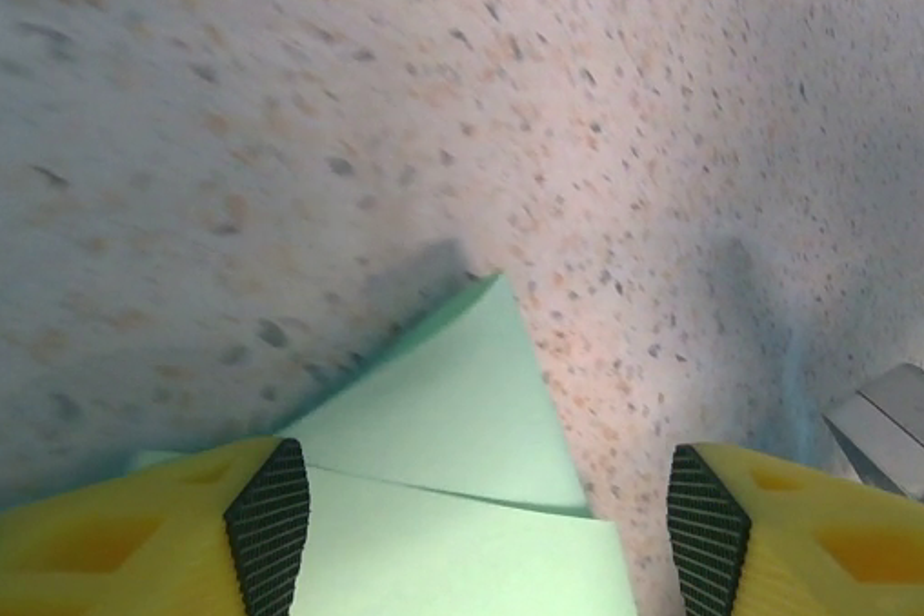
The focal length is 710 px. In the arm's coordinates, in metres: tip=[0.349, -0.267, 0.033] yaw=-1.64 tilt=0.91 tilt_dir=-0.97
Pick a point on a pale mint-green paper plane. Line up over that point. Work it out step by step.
Pale mint-green paper plane: at (453, 538)
Going straight down, the gripper lands at: (374, 437)
Error right in the picture ≈ 0.017 m
Error up in the picture ≈ -0.021 m
Picture right, in the arm's axes = (cos(yaw), sin(yaw)) = (cos(-1.64), sin(-1.64)) = (-0.069, -0.998)
Picture up, in the arm's axes = (-sin(yaw), cos(yaw)) = (0.998, -0.069)
Move = error right × picture right + error up × picture up = 0.017 × (-0.069, -0.998) + (-0.021) × (0.998, -0.069) = (-0.022, -0.016) m
Goal = tip + move = (0.349, -0.267) + (-0.022, -0.016) = (0.327, -0.283) m
Length of the move = √((-0.022)² + (-0.016)²) = 0.027 m
Already lined up (within 0.02 m)? 0.027 ≥ 0.02, so no
